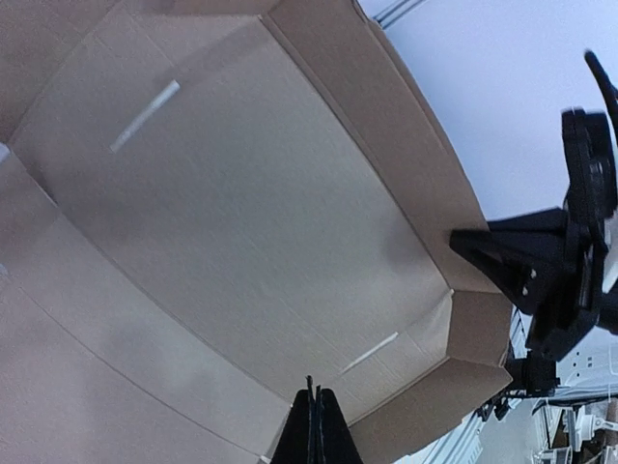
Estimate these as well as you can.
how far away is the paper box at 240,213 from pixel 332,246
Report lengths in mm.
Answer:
Roughly 68 mm in a straight line.
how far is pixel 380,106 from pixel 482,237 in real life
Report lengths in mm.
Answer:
My estimate is 101 mm.
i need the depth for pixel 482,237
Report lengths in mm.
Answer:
About 196 mm from the camera.
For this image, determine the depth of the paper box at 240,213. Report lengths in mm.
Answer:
That's 216 mm.
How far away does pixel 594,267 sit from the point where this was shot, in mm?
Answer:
Roughly 141 mm.
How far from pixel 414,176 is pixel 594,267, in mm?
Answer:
It comes to 123 mm.
